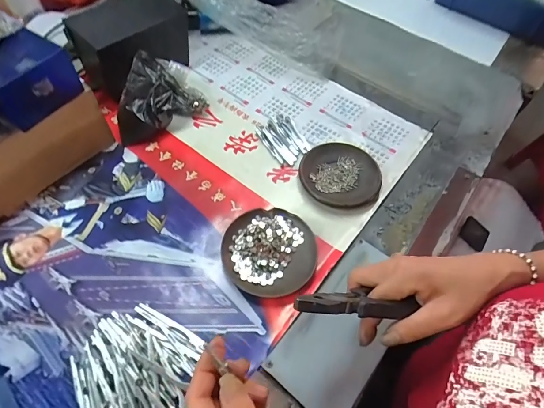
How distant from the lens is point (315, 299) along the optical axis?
0.275 metres

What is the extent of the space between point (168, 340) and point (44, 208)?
0.252m

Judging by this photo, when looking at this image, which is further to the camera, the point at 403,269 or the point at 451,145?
the point at 451,145

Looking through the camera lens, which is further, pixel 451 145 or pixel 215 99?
pixel 215 99

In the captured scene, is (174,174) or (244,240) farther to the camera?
(174,174)

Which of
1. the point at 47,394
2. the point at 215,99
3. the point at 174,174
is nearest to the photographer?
the point at 47,394

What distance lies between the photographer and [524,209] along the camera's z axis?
116.0cm

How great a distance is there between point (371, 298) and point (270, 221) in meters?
0.177

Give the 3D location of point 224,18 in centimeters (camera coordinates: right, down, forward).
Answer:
(-8.5, -33.4, 60.7)

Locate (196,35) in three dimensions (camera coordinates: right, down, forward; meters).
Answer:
(-0.151, -0.337, 0.671)

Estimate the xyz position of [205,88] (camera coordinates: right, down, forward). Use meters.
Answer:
(-0.117, -0.203, 0.594)

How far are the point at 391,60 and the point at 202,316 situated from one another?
24.36 inches

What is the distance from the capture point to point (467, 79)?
660mm

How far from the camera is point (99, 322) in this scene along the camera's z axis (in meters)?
0.368

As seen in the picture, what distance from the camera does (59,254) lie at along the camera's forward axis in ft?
1.360

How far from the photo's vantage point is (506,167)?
1431mm

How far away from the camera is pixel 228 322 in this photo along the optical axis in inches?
14.98

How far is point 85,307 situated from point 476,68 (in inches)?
31.50

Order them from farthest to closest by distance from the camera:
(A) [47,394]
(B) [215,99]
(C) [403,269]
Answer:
(B) [215,99]
(A) [47,394]
(C) [403,269]

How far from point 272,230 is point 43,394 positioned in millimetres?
292

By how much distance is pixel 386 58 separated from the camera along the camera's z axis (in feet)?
2.281

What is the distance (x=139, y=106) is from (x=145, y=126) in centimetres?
2.9

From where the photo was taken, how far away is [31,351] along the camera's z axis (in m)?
0.356
